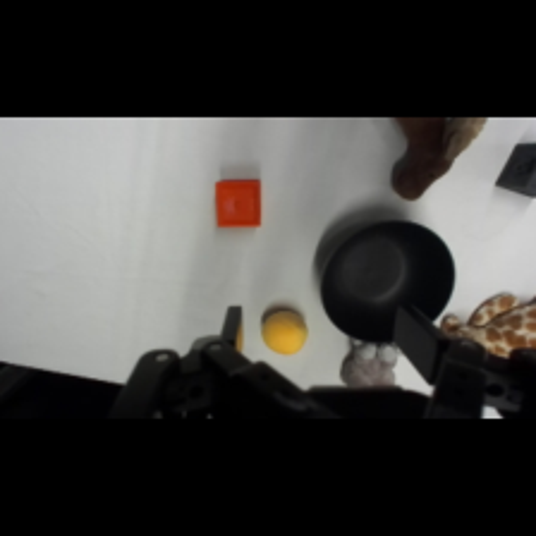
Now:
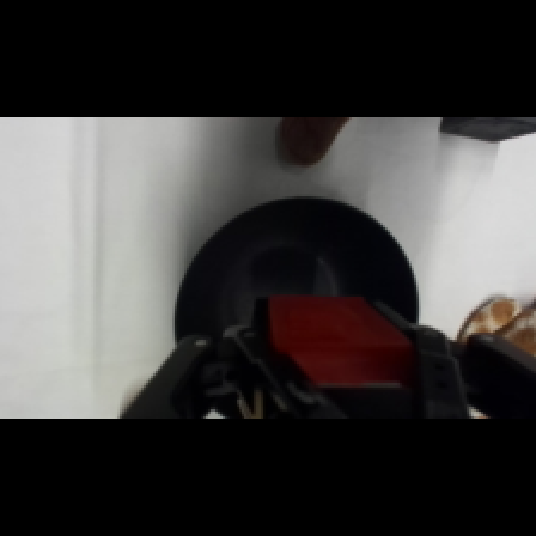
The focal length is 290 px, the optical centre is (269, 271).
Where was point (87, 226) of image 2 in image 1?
[275, 212]
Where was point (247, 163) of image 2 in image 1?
[371, 190]
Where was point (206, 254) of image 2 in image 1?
[347, 242]
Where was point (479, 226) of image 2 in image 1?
[505, 247]
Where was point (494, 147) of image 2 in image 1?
[529, 199]
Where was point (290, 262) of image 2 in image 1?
[382, 250]
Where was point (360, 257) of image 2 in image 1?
[425, 255]
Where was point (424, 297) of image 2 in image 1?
[457, 285]
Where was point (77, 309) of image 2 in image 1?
[259, 256]
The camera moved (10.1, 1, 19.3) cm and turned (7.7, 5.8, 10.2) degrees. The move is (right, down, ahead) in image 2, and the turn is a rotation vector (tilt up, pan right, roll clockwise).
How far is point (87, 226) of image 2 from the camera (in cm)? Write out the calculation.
Match in image 1: (275, 212)
Lens distortion: small
Corrected for the turn = (275, 212) rotated by (-7.7, -5.8, -10.2) degrees = (239, 254)
Parallax in x = 239 - 87 = 152 px
Pixels from centre = 239 - 269 = -30 px
Depth = (focal length · move right - pixels from centre · move ahead) / parallax = (290 · 10.1 - (-30) · 19.3) / 152 = (2929 - (-579)) / 152 = 3508 / 152 = 23.1 cm
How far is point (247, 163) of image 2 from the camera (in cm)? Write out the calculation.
Match in image 1: (371, 190)
Lens distortion: small
Corrected for the turn = (371, 190) rotated by (-7.7, -5.8, -10.2) degrees = (325, 219)
Parallax in x = 325 - 247 = 78 px
Pixels from centre = 325 - 269 = 56 px
Depth = (focal length · move right - pixels from centre · move ahead) / parallax = (290 · 10.1 - 56 · 19.3) / 78 = (2929 - 1080.8) / 78 = 1848.2 / 78 = 23.7 cm
